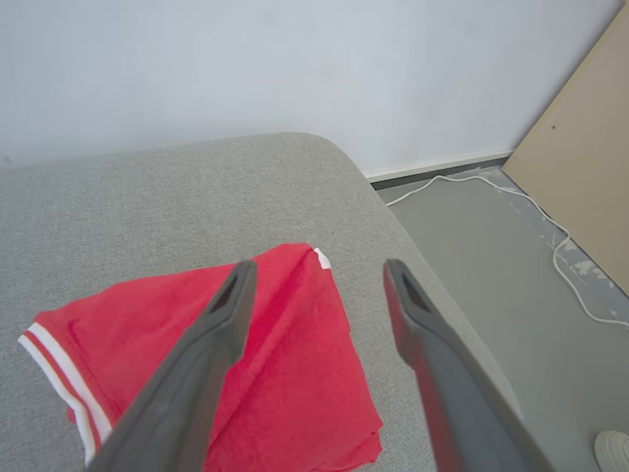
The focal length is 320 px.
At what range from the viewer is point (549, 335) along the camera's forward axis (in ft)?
2.277

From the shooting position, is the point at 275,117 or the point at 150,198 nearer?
the point at 150,198

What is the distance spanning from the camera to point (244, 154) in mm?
434

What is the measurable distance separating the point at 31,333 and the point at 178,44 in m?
0.425

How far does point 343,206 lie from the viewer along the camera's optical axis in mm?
400

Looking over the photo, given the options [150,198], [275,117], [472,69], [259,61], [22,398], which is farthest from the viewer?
[472,69]

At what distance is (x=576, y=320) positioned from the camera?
0.725 meters

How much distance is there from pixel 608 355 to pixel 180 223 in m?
0.916

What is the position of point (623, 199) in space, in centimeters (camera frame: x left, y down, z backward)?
(-78.4, -9.2, -75.5)

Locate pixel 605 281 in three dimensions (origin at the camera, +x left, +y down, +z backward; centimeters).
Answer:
(-77.5, 12.2, -80.1)

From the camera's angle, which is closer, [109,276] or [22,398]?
[22,398]

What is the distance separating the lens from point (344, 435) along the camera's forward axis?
8.62 inches

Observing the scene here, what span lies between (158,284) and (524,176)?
1.140m

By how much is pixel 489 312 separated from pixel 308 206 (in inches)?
22.18

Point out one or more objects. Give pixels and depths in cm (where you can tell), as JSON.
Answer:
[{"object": "white cable", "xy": [557, 261]}, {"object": "shoe", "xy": [622, 453], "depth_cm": 51.5}]

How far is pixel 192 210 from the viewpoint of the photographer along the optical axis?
0.351 metres

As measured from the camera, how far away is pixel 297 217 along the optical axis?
1.220 feet

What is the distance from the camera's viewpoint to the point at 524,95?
847 mm
